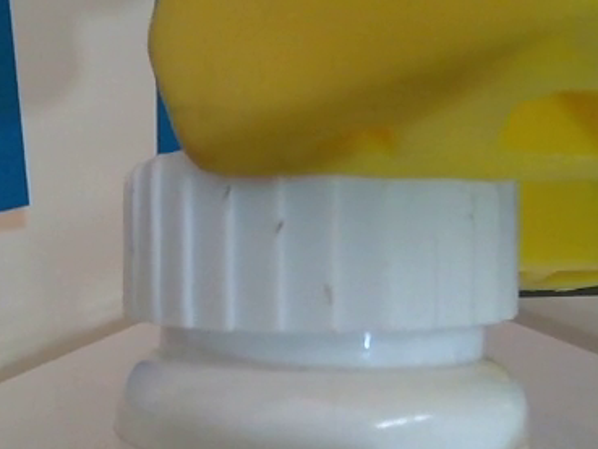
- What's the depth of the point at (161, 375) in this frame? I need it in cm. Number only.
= 5.9
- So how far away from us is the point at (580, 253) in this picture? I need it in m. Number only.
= 0.094
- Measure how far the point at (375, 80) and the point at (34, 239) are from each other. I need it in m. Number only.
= 0.493
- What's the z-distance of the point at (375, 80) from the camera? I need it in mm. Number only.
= 46
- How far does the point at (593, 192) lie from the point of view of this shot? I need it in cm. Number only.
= 9.7
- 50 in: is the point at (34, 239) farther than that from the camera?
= No.
